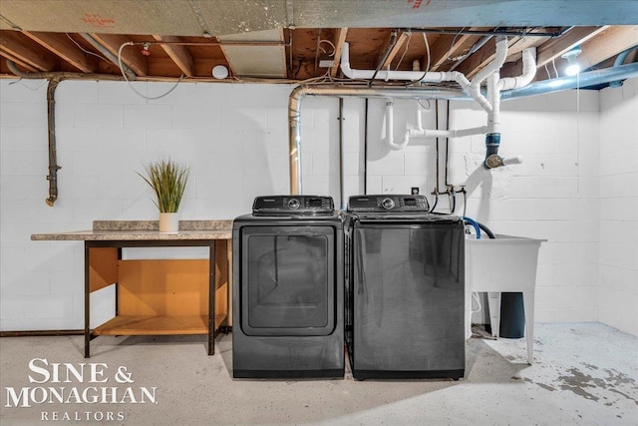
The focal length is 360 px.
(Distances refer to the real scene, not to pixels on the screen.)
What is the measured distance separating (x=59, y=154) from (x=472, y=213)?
147 inches

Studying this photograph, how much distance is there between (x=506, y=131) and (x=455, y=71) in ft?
2.53

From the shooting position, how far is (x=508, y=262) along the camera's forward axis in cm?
253

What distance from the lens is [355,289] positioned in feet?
7.36

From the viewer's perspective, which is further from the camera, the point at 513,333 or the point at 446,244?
the point at 513,333

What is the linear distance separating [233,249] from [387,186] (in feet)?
5.46

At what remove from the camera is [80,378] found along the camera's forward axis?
7.49 ft

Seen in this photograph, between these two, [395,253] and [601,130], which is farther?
[601,130]

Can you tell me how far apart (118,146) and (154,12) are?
190 centimetres

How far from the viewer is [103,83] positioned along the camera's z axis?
125 inches

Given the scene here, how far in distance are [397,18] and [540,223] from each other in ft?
8.73

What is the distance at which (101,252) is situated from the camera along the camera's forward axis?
9.15 feet

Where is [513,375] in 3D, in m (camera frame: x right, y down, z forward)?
(1.27, 1.06, 2.34)

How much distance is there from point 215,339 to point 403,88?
2655mm

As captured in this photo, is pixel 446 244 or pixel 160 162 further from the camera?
pixel 160 162

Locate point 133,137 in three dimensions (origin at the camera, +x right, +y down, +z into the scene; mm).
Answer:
(-1659, -676, 3199)

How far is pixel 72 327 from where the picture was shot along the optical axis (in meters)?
3.12

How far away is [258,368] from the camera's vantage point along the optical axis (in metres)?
2.26

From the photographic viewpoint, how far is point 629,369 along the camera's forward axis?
242 centimetres

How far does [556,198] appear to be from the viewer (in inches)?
134

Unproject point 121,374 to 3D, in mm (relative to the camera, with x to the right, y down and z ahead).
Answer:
(-1289, 1052, 2336)
